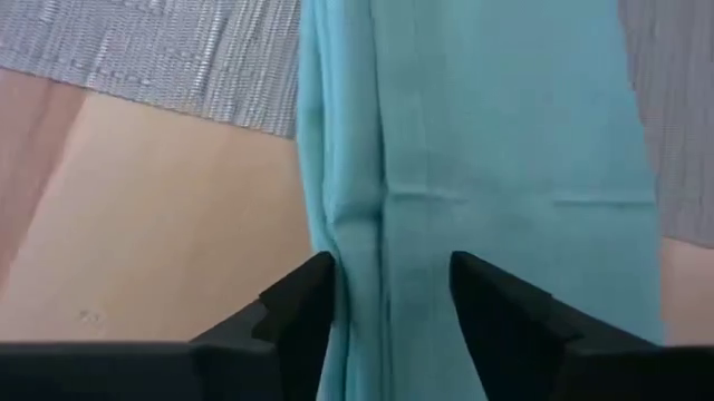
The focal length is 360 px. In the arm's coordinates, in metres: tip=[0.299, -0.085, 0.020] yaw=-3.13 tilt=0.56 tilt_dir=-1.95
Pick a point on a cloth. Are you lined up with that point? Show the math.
Cloth: pixel (472, 143)
Going straight down, the gripper lands at: (379, 267)
Offset right in the picture ~ 0.039 m
Offset up in the picture ~ 0.048 m
Picture right, in the arm's axes = (cos(yaw), sin(yaw)) = (cos(-3.13), sin(-3.13)) = (-1.000, -0.012)
Picture up, in the arm's axes = (-sin(yaw), cos(yaw)) = (0.012, -1.000)
Move = offset right * picture right + offset up * picture up = 0.039 * (-1.000, -0.012) + 0.048 * (0.012, -1.000) = (-0.038, -0.048) m
Target = tip + move = (0.299, -0.085) + (-0.038, -0.048) = (0.261, -0.133) m
Length of the move = sqrt((-0.038)**2 + (-0.048)**2) = 0.061 m
Lined up (within 0.02 m)? 0.061 >= 0.02, so no
